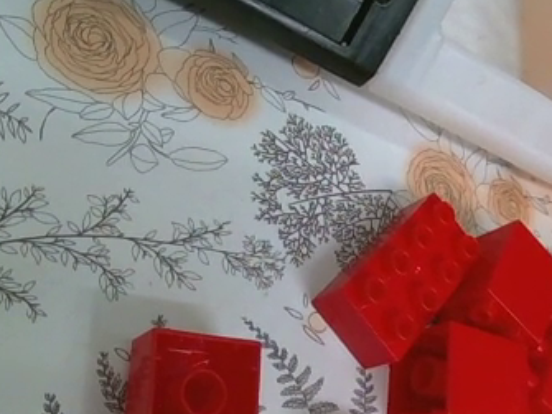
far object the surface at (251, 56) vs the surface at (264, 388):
the surface at (251, 56)
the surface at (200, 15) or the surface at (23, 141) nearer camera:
the surface at (23, 141)
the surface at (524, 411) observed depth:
0.211 metres
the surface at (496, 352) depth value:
0.213 metres
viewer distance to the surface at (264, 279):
0.216 metres
